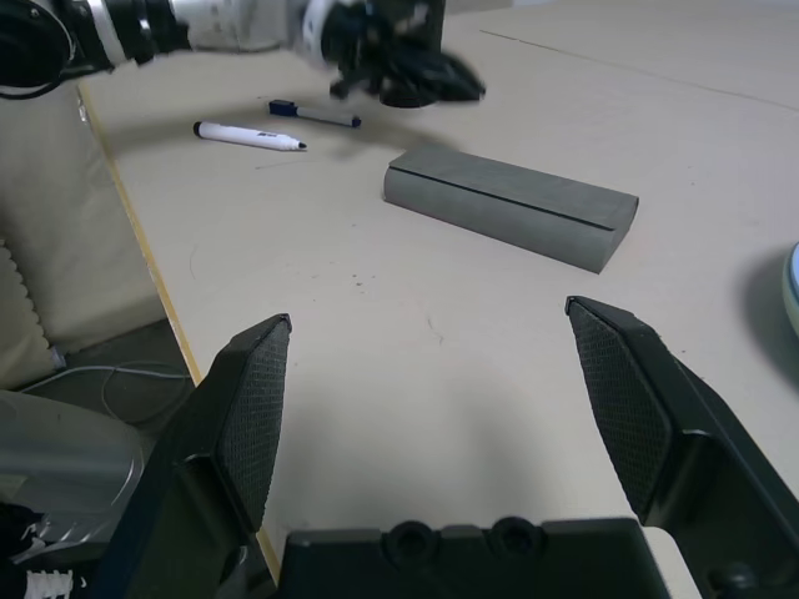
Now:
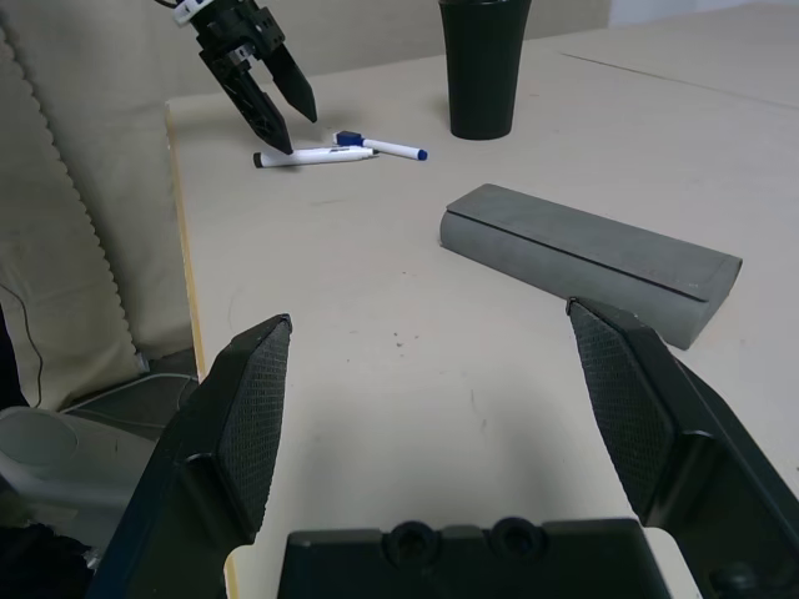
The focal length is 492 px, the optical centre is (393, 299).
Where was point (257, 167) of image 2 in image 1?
[198, 137]
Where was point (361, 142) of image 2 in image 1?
[295, 111]
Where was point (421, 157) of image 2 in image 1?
[355, 124]
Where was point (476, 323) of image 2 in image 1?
[423, 262]
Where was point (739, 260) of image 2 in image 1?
[636, 198]
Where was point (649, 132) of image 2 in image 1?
[558, 102]
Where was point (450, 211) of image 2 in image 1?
[392, 167]
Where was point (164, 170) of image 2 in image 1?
[69, 149]
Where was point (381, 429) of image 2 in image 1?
[351, 351]
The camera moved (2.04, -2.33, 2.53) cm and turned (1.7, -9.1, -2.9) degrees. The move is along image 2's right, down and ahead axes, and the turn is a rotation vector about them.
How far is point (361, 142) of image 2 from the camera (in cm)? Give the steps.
In image 1: (295, 111)
Lens distortion: small
Without the rotation = (295, 111) rotated by (-1.7, 9.1, 2.9) degrees = (384, 128)
Parallax in x = 384 - 361 = 23 px
Pixels from centre = 384 - 393 = -9 px
Depth = (focal length * move right - pixels from centre * move ahead) / parallax = (492 * 2.04 - (-9) * 2.53) / 23 = (1003.68 - (-22.77)) / 23 = 1026.45 / 23 = 44.6 cm
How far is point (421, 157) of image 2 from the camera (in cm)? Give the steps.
In image 1: (355, 124)
Lens distortion: small
Without the rotation = (355, 124) rotated by (-1.7, 9.1, 2.9) degrees = (442, 140)
Parallax in x = 442 - 421 = 21 px
Pixels from centre = 442 - 393 = 49 px
Depth = (focal length * move right - pixels from centre * move ahead) / parallax = (492 * 2.04 - 49 * 2.53) / 21 = (1003.68 - 123.97) / 21 = 879.71 / 21 = 41.9 cm
